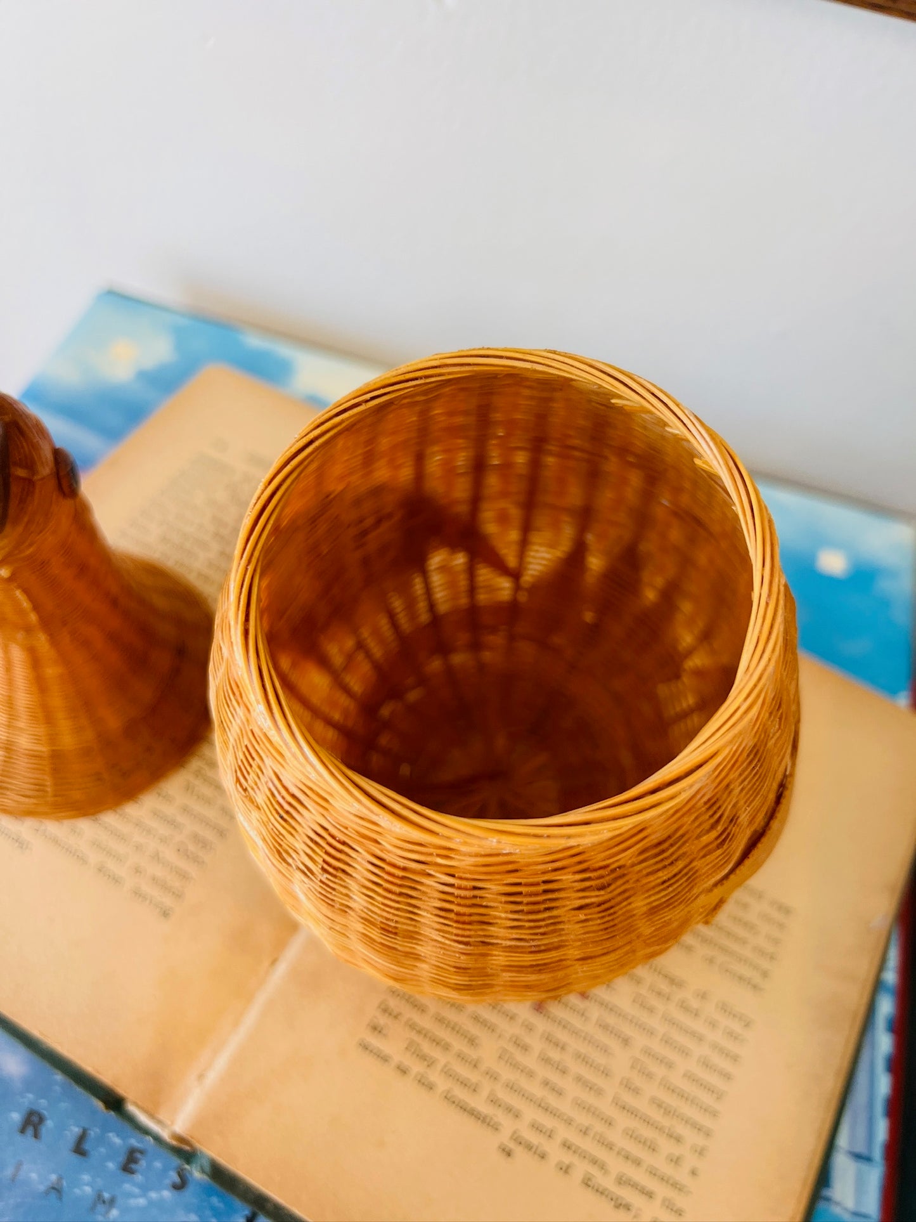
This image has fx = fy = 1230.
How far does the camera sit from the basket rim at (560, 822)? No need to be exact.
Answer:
That's 21 cm.
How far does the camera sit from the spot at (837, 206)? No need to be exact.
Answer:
That's 29 cm.
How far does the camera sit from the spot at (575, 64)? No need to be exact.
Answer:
That's 28 cm.
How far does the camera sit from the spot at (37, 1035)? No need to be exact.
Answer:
That's 27 cm.
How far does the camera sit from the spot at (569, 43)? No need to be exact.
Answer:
That's 28 cm.
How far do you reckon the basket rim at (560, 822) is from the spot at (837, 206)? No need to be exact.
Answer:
It's about 17 cm.
